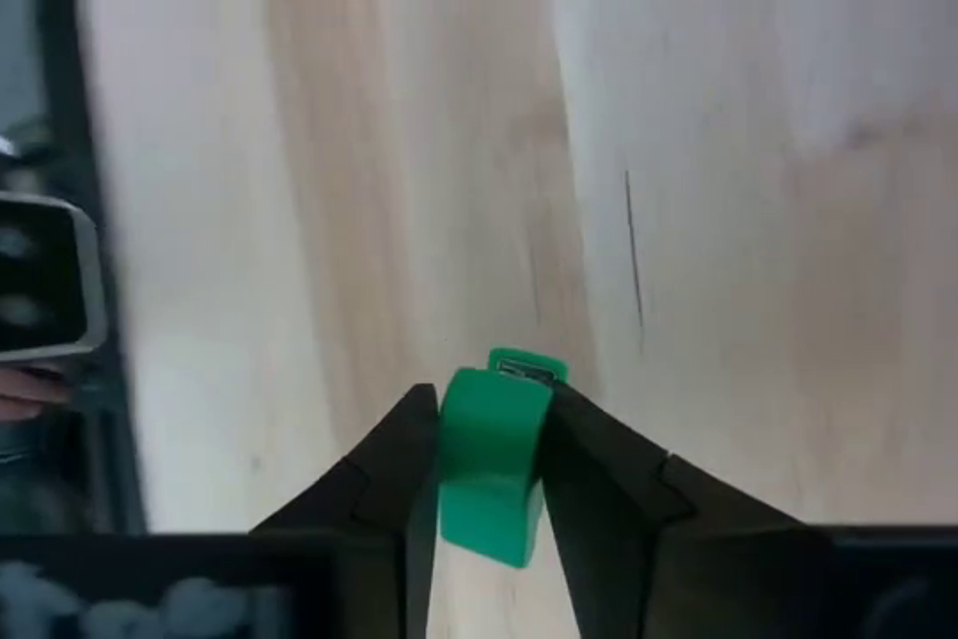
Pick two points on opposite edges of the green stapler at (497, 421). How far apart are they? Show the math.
Actual span ≈ 3.9 cm
Opposite edges: (471, 551), (512, 349)
Span in pixels = sqrt((512 - 471)^2 + (551 - 349)^2) = 206 px
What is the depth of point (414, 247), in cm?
15.1
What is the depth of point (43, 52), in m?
0.18
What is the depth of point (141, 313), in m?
0.18
